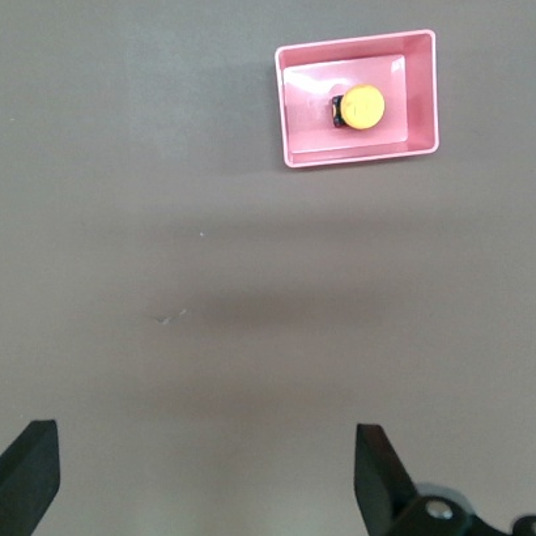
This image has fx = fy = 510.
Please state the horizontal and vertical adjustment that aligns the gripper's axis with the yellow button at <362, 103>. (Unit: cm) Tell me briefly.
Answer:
Move 12 cm right and 16 cm up.
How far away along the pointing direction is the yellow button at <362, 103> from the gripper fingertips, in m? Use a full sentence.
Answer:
Only counting the approach direction, the yellow button at <362, 103> is forward of the fingertip plane by 0.31 m.
